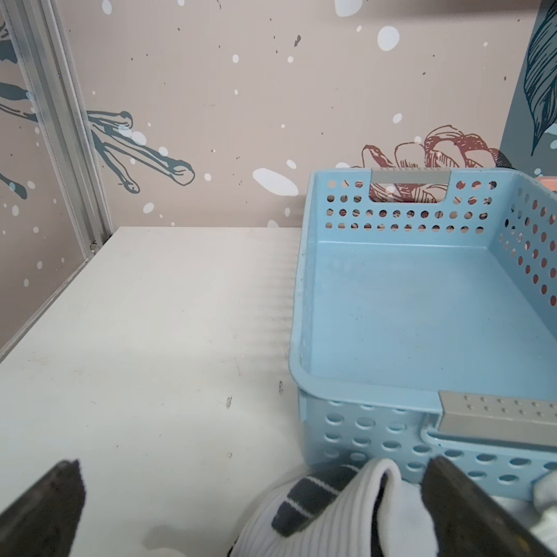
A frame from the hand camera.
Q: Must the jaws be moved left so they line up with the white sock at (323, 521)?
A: Nope.
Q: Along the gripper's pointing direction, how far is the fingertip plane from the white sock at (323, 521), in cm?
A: 2.3
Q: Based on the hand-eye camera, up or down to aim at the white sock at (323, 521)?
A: down
